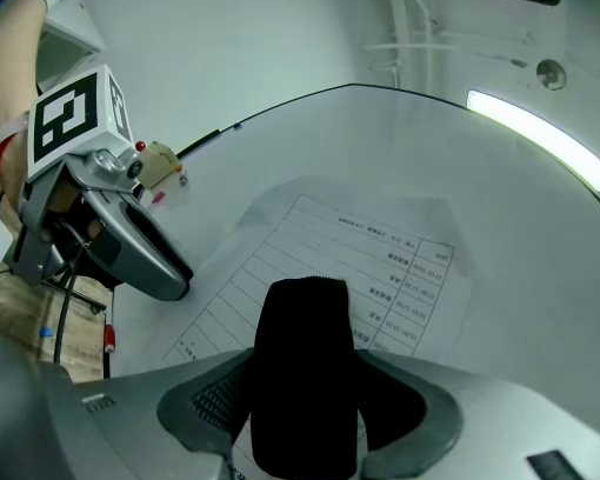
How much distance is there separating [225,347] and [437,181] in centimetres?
26.6

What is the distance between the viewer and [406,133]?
0.255 m

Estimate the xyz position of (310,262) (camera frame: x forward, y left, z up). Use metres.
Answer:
(0.143, -0.008, -0.019)

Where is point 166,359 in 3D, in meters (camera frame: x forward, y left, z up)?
(0.117, 0.123, -0.104)

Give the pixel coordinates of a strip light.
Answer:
(539, 140)

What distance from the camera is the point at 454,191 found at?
0.511 feet

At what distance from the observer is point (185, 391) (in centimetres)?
4.3

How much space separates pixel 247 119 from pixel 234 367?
73.3cm

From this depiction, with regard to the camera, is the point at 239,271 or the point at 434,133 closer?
the point at 239,271

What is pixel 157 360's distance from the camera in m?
0.118

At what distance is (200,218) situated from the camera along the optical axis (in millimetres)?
235

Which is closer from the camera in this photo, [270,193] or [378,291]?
[378,291]

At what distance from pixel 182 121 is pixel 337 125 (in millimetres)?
547

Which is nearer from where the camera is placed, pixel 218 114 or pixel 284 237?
pixel 284 237

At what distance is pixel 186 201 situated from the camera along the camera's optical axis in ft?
0.949

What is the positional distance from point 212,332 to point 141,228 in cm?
12.0

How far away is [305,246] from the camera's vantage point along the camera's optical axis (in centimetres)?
15.5

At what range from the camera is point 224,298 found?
14.2cm
